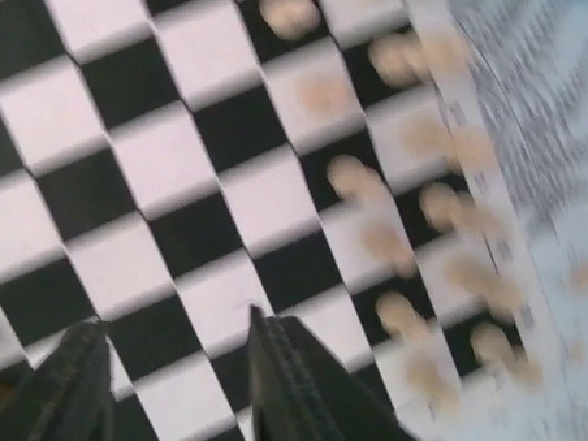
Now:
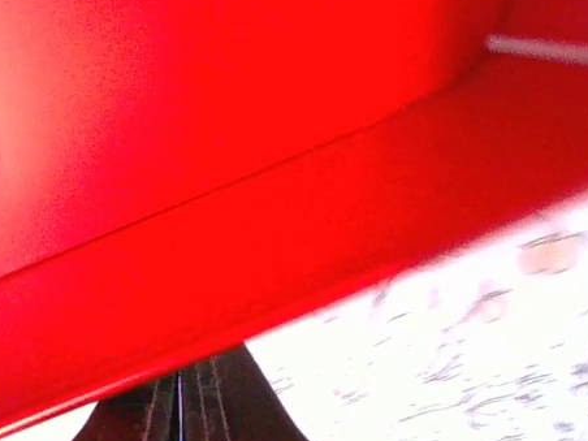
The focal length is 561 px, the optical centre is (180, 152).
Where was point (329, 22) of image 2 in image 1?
out of view
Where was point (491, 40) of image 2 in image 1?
out of view
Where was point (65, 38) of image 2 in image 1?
out of view
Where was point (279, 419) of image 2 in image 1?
on the gripper
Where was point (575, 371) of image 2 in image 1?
out of view
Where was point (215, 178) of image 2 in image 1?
out of view
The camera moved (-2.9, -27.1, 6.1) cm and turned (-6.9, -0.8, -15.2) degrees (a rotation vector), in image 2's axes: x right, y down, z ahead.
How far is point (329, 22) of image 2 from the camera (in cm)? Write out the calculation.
Match in image 1: out of view, so can't triangulate
Depth ≈ 11.6 cm
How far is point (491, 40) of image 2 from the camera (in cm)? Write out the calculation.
Match in image 1: out of view, so can't triangulate
Depth ≈ 12.0 cm
